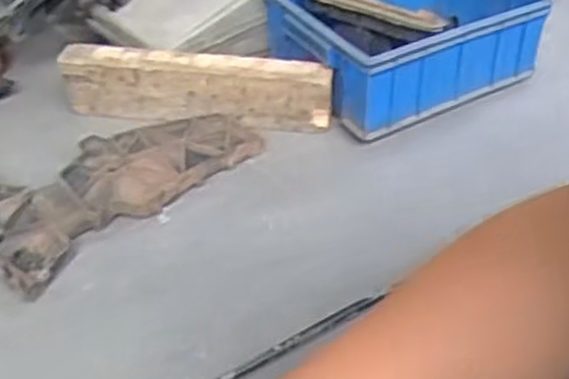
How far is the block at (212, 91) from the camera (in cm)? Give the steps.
Endpoints: (61, 76), (331, 96)
Actual size: about 37.6 cm
Apparent size = sqrt((331 - 61)^2 + (96 - 76)^2) = 271 px
Focal length: about 790 px
Depth = focal length * actual size / apparent size = 790 * 37.6 / 271 = 109.6 cm
